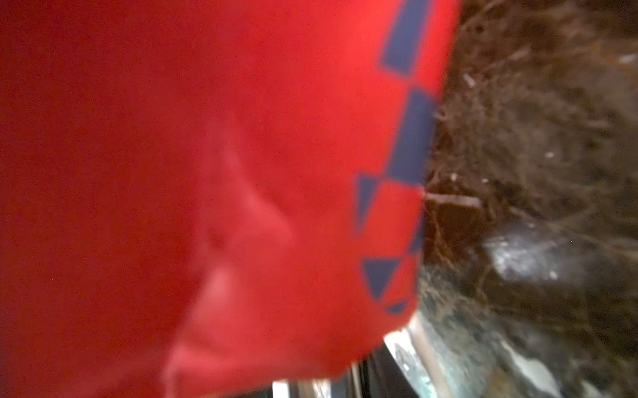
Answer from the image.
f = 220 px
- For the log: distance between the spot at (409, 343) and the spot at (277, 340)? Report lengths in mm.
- Approximately 62 millimetres.
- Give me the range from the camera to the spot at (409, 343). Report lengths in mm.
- Approximately 105 millimetres.
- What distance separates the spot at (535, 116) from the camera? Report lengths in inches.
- Approximately 2.3 inches.
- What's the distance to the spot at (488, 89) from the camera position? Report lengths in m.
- Approximately 0.066 metres.
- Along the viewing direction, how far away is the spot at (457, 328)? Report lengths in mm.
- Approximately 84 millimetres.
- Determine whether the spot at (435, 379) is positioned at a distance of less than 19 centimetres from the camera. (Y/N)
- Y.
